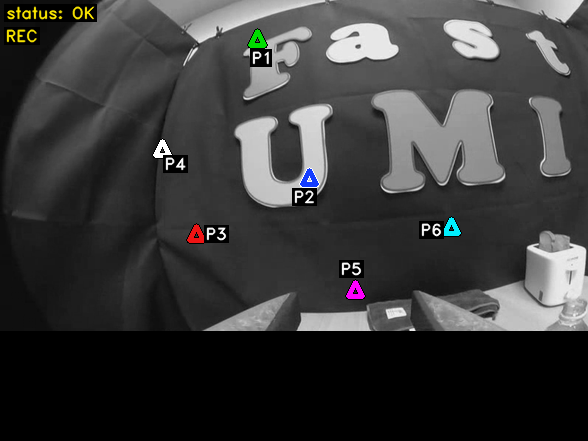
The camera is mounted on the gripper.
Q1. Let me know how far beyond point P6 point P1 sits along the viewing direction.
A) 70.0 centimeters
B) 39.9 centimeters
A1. B

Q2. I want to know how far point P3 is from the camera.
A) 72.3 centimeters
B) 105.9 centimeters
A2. A

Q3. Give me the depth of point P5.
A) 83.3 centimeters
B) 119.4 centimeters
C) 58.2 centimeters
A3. C

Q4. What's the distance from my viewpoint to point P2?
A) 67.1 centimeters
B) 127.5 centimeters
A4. A

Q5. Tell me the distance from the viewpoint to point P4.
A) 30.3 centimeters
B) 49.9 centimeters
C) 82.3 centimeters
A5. C

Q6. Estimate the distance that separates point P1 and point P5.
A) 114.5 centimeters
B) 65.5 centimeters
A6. A

